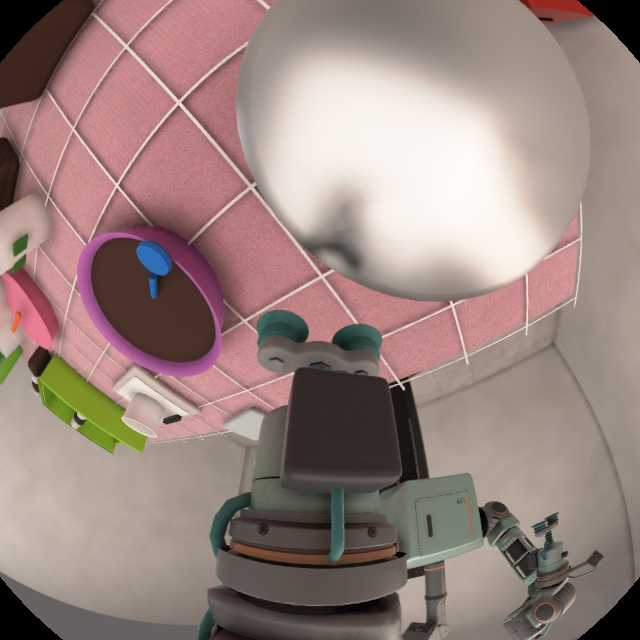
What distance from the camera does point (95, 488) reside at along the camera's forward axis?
1066 mm

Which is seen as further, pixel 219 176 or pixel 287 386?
pixel 287 386

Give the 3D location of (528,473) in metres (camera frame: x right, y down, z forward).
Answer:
(1.428, 1.051, 1.026)

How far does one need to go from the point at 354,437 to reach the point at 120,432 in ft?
3.466

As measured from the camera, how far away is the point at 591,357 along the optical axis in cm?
89.5

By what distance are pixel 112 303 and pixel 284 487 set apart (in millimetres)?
450

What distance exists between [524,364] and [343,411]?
2.288 metres

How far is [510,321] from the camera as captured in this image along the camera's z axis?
380 millimetres

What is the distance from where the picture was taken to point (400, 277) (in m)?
0.175

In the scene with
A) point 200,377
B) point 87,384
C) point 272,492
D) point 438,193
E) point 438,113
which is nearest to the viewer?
point 272,492

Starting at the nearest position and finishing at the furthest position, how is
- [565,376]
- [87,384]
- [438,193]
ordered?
[438,193] < [87,384] < [565,376]

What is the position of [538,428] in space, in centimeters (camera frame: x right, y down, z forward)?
(158.9, 78.9, 117.5)

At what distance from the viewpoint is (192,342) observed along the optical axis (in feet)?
1.242

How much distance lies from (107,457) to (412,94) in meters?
2.581

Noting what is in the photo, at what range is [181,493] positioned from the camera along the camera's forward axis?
5.707ft

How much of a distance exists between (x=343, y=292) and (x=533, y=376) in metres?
2.067

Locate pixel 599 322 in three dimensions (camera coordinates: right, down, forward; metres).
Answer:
(1.600, 0.014, 0.756)

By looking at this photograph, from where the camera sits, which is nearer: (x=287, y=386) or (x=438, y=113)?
(x=438, y=113)

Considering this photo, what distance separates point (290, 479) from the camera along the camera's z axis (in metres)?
0.051

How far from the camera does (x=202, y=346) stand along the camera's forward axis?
384mm

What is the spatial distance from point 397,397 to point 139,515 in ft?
7.770

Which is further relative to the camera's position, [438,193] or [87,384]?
[87,384]

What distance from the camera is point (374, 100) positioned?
0.321ft
